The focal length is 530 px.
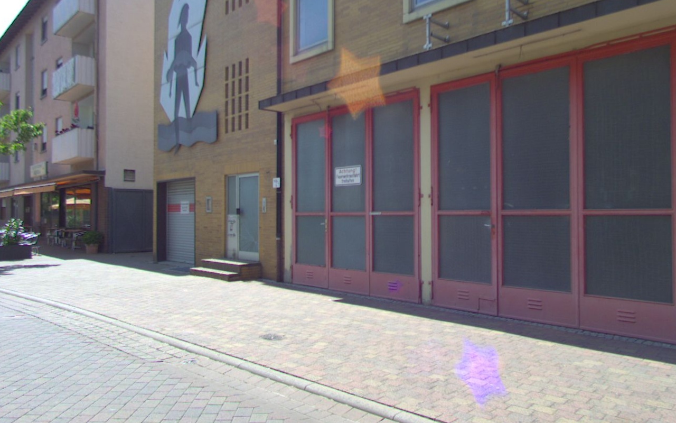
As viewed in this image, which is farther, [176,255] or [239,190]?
[176,255]

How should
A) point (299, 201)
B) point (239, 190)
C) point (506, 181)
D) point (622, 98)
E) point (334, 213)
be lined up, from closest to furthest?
point (622, 98)
point (506, 181)
point (334, 213)
point (299, 201)
point (239, 190)

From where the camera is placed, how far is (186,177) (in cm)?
1501

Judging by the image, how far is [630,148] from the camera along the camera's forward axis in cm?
611

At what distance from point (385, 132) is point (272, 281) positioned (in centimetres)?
441

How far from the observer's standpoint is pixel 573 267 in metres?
6.59

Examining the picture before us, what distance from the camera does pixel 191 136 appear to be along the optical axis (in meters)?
14.7

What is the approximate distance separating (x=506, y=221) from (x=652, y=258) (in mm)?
1893

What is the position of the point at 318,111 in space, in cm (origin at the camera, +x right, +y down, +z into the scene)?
(-40, -194, 1051)

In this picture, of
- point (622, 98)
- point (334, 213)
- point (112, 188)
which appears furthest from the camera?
point (112, 188)

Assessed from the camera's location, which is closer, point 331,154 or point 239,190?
point 331,154

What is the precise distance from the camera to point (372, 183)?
9337 mm

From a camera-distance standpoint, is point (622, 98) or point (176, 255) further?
point (176, 255)

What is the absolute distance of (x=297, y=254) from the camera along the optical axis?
436 inches

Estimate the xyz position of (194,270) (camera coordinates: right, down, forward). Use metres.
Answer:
(-3.44, 1.37, 12.80)

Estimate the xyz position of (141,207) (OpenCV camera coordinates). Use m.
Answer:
(-7.84, -0.17, 21.37)

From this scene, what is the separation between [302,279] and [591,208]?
6028 millimetres

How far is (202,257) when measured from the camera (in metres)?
14.3

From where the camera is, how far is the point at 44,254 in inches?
825

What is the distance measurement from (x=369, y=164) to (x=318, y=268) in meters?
2.42

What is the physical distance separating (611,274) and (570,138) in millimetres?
1730

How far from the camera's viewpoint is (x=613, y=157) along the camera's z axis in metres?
6.21

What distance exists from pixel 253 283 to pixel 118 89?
520 inches
